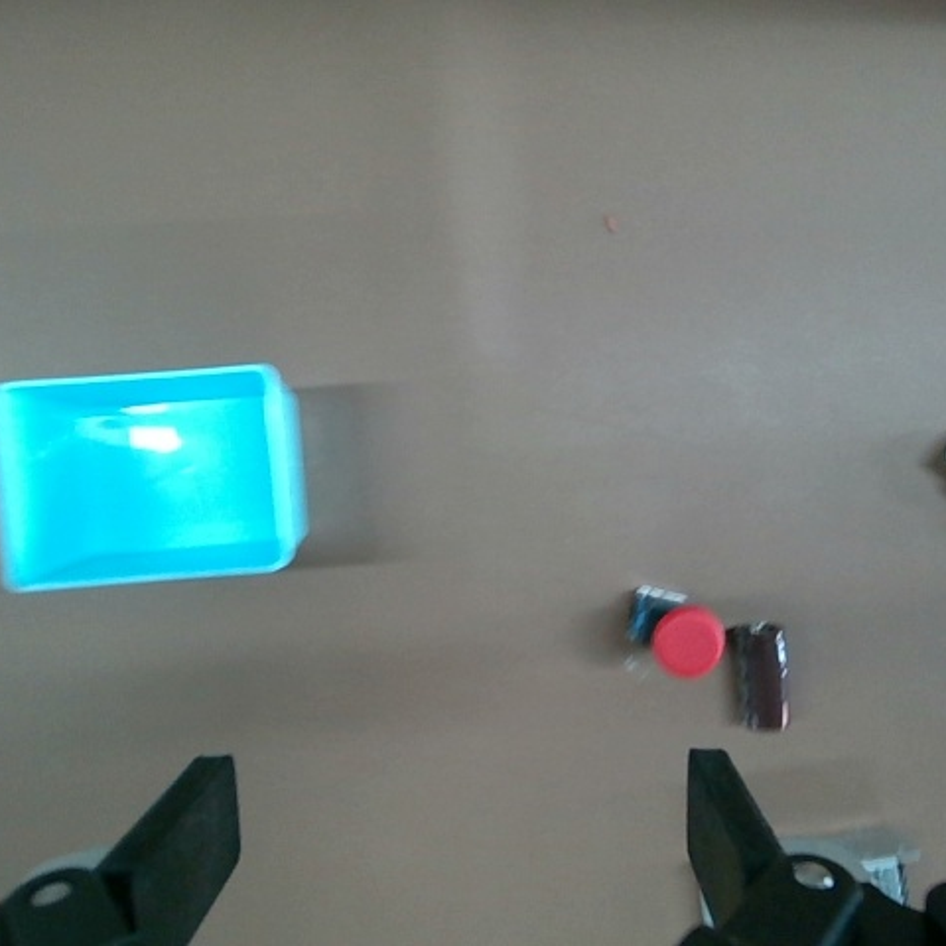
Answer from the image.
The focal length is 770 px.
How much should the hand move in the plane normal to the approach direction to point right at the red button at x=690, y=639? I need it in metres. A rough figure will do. Right by 0.10 metres and down by 0.04 metres
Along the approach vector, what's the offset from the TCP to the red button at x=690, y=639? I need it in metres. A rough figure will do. 0.24 metres
